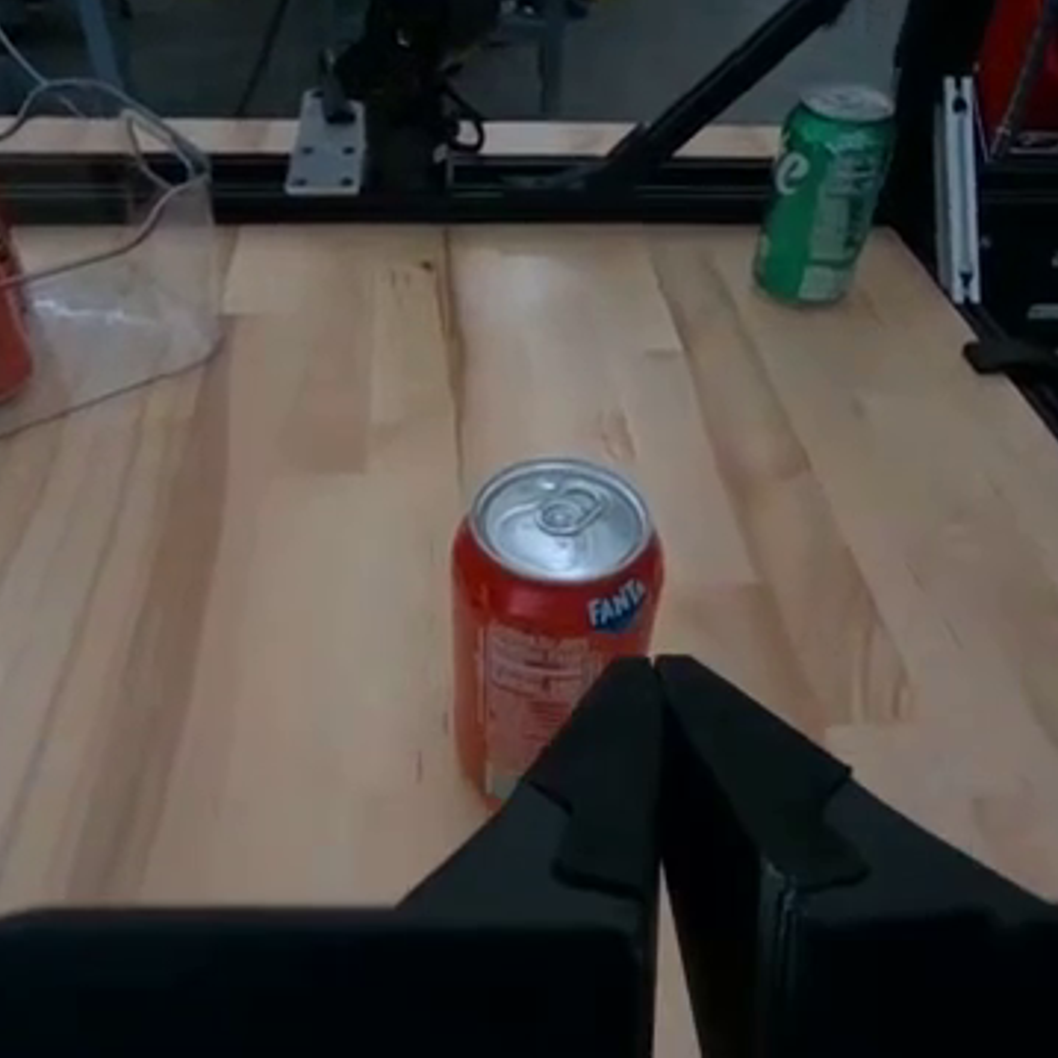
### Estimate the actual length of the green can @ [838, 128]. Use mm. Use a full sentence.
Measured along its longest side, the green can @ [838, 128] is about 128 millimeters.

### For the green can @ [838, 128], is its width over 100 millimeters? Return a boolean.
False

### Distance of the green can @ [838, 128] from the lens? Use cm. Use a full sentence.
Along the camera's viewing axis, the green can @ [838, 128] is 55 centimeters out.

